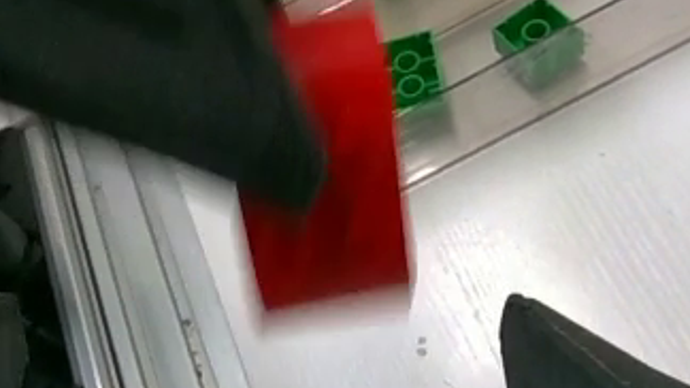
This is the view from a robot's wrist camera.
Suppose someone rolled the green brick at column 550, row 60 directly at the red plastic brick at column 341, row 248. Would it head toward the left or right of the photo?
left
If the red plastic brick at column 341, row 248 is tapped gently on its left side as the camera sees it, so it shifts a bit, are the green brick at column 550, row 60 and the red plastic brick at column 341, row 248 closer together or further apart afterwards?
closer together
